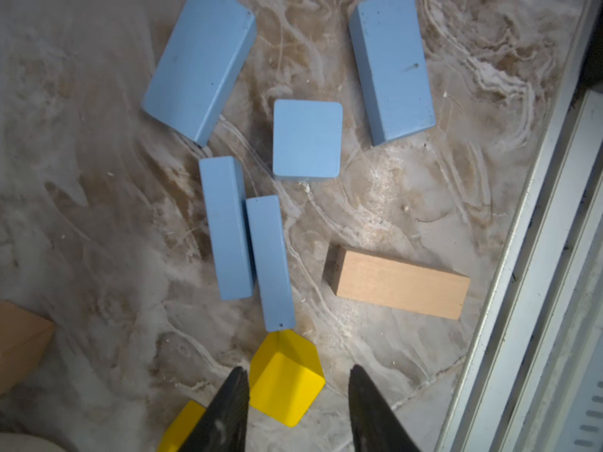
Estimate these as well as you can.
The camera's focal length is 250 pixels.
[INFO] gripper opening for the cube located at (308, 121): 29mm
[INFO] the cube located at (308, 121) camera range: 108mm
